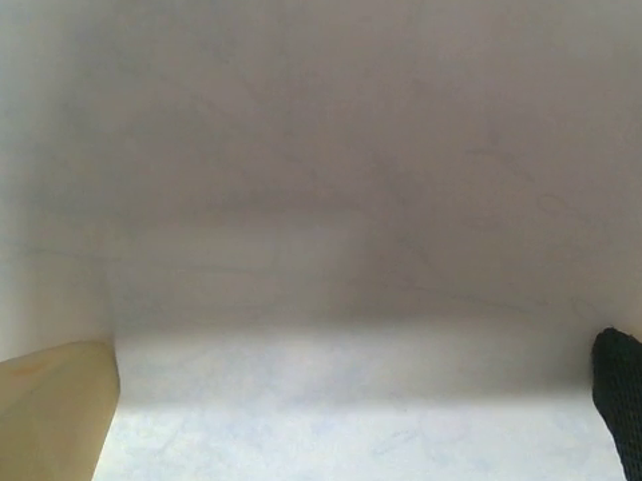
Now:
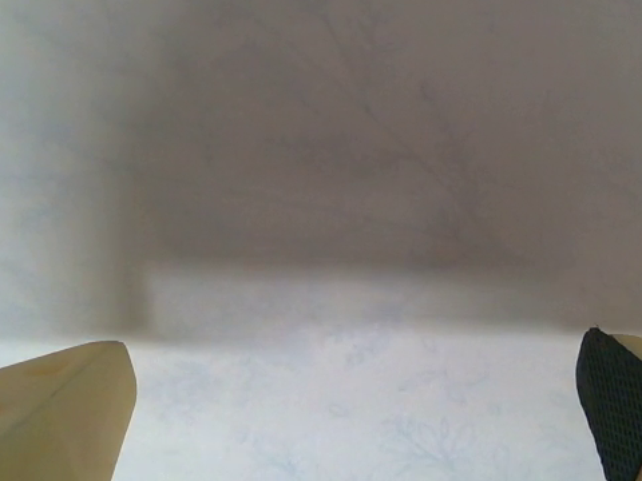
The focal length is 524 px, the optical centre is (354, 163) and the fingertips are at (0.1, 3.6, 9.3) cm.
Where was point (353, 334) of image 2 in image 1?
[316, 399]
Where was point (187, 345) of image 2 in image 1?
[137, 430]
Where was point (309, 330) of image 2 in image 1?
[267, 399]
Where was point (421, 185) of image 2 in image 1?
[365, 234]
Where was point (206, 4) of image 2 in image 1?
[103, 64]
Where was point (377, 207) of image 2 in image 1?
[319, 263]
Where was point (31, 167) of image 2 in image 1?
out of view
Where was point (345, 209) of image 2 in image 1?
[284, 268]
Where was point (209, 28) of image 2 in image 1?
[110, 90]
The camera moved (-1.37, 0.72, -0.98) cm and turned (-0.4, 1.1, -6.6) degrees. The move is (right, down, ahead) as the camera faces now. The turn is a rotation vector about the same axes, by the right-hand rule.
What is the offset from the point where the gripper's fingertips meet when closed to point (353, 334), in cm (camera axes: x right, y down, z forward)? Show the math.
In image 1: (316, 399)
Lens distortion: small
Corrected for the turn = (316, 399) rotated by (0.4, -1.1, 6.6) degrees = (279, 389)
Shift in x = 279 - 353 = -74 px
Pixels from centre = 279 - 354 = -75 px
Depth = (focal length × move right - pixels from centre × move ahead) / shift = (524 × (-1.37) - (-75) × (-0.98)) / (-74) = (-717.88 - 73.5) / (-74) = -791.38 / (-74) = 10.7 cm
Right of the camera = (x - centre x) × depth / focal length = (353 - 354) × 10.7 / 524 = 0.0 cm
Down from the camera = (y - centre y) × depth / focal length = (334 - 163) × 10.7 / 524 = 3.5 cm
Offset = (right, down, depth) - fingertips = (0.0, 3.5, 10.7) - (0.1, 3.6, 9.3) = (-0.1, -0.1, 1.4) cm
Would the fingertips close on that exact spot? maybe
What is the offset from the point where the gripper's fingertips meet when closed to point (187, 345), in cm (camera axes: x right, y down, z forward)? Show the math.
In image 1: (137, 430)
Lens distortion: small
Corrected for the turn = (137, 430) rotated by (0.4, -1.1, 6.6) degrees = (97, 400)
Shift in x = 97 - 187 = -90 px
Pixels from centre = 97 - 354 = -257 px
Depth = (focal length × move right - pixels from centre × move ahead) / shift = (524 × (-1.37) - (-257) × (-0.98)) / (-90) = (-717.88 - 251.86) / (-90) = -969.74 / (-90) = 10.8 cm
Right of the camera = (x - centre x) × depth / focal length = (187 - 354) × 10.8 / 524 = -3.4 cm
Down from the camera = (y - centre y) × depth / focal length = (345 - 163) × 10.8 / 524 = 3.8 cm
Offset = (right, down, depth) - fingertips = (-3.4, 3.8, 10.8) - (0.1, 3.6, 9.3) = (-3.5, 0.2, 1.5) cm
Would the fingertips close on that exact spot? maybe
